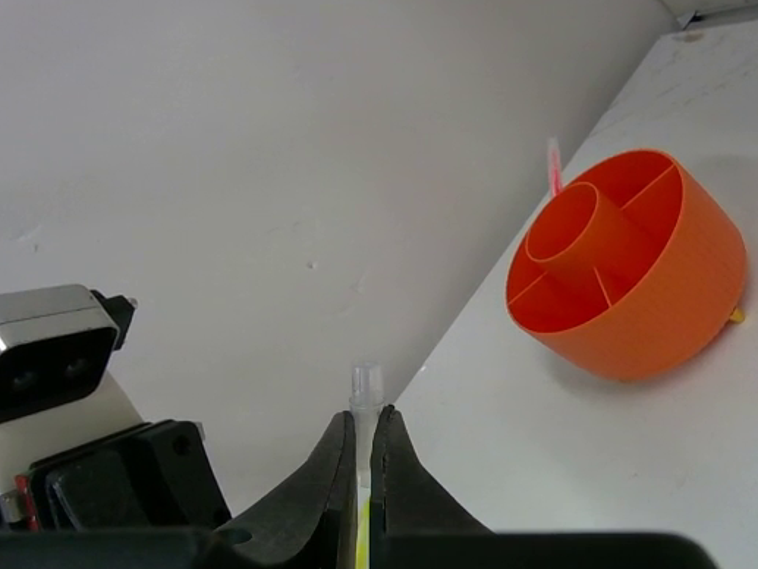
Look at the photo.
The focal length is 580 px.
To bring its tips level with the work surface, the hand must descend 26.2cm.
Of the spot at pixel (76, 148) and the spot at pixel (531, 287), the spot at pixel (531, 287) is lower.
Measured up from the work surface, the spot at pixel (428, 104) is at 16.1cm.
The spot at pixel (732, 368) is 0.0cm above the work surface.
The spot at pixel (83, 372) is 32.6cm above the work surface.
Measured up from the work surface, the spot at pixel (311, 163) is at 23.2cm.
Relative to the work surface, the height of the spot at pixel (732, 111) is 0.0cm.
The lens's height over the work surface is 32.9cm.
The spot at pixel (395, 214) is 12.3cm above the work surface.
